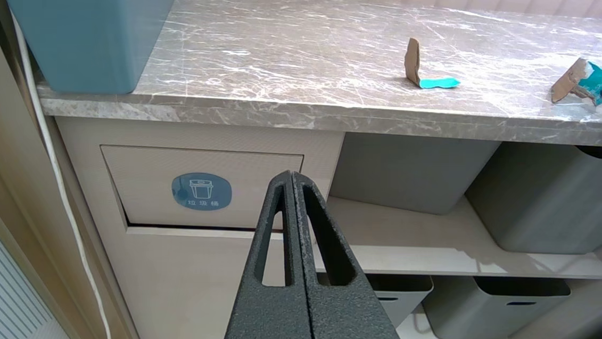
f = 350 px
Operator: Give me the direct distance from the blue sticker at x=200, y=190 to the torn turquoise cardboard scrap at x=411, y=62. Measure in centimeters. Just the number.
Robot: 37.6
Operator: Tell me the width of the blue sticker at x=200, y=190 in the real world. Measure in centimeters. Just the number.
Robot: 10.3
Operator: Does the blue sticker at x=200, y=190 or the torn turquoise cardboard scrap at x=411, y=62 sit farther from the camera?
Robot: blue sticker
